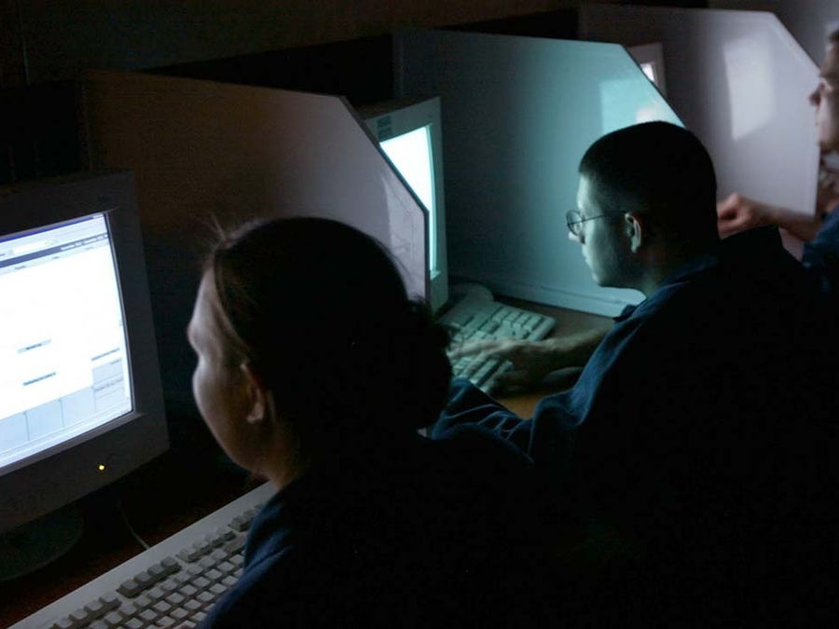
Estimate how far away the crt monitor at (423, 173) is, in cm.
188.7
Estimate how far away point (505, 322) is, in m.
2.00
